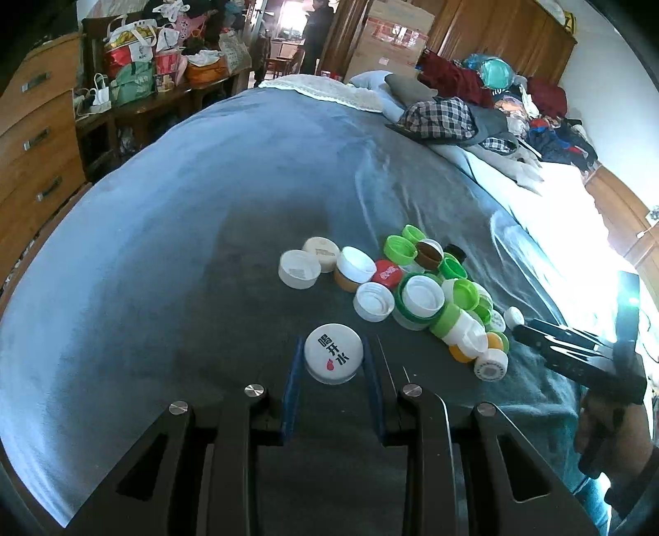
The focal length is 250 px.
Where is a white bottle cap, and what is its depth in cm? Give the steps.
Position in the image: (333, 349)
Edges: (333, 323), (333, 384)
Apparent size = 384 − 323 = 61 px
Real size ≈ 2.9 cm
Depth = focal length × real size / apparent size = 250 × 2.9 / 61 = 11.9 cm
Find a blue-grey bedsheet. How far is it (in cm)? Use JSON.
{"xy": [154, 298], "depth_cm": 13.8}
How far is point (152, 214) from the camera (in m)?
0.182
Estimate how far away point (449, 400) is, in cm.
15.3
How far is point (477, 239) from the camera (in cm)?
34.5
